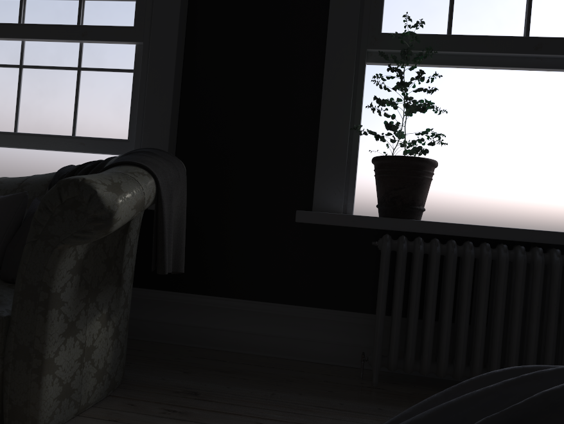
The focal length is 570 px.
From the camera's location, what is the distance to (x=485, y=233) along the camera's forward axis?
3.09m

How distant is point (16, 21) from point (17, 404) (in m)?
2.79

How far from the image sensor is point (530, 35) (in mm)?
3281

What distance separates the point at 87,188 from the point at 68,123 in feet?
6.70

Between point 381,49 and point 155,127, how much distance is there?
146 cm

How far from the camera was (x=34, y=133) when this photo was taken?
380cm

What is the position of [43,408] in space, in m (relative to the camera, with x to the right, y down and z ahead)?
(-0.85, 0.70, 2.01)

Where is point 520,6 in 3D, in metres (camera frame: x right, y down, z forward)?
(1.36, -1.17, 3.29)

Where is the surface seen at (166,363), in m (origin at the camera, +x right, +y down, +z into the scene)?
(-0.64, 0.84, 3.15)

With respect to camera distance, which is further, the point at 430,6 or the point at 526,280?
the point at 430,6

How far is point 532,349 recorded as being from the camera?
2949 millimetres

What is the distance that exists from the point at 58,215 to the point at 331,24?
6.91ft

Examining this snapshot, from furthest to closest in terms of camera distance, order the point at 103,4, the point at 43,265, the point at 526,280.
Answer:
the point at 103,4
the point at 526,280
the point at 43,265

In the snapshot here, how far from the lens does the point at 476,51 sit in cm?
330

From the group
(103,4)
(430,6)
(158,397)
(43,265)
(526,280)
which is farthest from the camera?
(103,4)

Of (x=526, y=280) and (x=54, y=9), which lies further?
(x=54, y=9)

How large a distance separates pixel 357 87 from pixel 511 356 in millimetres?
1715

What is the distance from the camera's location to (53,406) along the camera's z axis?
2066 millimetres

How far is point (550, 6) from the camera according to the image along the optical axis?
327 cm

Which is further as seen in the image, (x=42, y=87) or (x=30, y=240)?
(x=42, y=87)

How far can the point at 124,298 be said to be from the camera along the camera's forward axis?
2.61 m

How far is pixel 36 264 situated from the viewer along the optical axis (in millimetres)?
2000

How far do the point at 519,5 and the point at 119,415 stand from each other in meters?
3.02
